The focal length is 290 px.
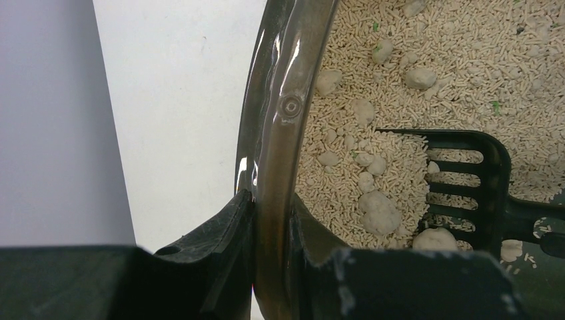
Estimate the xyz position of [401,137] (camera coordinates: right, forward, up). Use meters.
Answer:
(0.096, 0.228, 0.021)

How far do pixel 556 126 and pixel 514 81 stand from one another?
45 mm

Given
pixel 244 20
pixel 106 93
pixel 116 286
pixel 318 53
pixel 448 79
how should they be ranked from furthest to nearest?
pixel 106 93 → pixel 244 20 → pixel 448 79 → pixel 318 53 → pixel 116 286

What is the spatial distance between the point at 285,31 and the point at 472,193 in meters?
0.210

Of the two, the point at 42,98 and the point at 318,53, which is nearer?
the point at 318,53

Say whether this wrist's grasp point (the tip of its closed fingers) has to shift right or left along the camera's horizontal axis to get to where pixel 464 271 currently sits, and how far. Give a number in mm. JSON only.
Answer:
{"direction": "right", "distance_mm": 26}

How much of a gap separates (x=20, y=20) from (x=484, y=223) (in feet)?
1.935

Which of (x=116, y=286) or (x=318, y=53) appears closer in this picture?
(x=116, y=286)

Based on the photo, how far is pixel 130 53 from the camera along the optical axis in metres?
0.421

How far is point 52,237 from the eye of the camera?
388 millimetres

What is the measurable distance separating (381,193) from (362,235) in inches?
1.43

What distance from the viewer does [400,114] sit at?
24.0cm

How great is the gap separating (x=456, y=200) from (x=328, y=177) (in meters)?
0.109

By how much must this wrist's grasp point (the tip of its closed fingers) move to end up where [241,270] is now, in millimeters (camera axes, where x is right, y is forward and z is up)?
(-7, -63, -15)

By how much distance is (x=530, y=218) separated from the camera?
0.757 feet

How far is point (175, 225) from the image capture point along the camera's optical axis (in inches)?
16.31

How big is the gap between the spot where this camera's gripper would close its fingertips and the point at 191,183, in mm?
273

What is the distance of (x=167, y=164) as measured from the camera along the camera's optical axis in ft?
1.345

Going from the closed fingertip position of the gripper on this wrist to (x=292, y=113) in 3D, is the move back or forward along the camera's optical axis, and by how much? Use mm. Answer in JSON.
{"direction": "back", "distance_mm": 41}

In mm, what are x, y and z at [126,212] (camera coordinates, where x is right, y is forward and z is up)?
(-249, 462, -78)

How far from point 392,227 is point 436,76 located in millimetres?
126

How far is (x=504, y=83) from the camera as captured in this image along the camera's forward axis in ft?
0.736

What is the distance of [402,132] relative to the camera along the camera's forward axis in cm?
22.8

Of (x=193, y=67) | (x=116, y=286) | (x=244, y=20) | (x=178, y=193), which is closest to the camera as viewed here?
(x=116, y=286)

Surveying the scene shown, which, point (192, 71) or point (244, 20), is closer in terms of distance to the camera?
point (244, 20)

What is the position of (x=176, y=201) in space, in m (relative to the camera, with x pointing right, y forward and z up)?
(-0.149, 0.410, -0.054)

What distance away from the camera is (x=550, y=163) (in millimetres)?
222
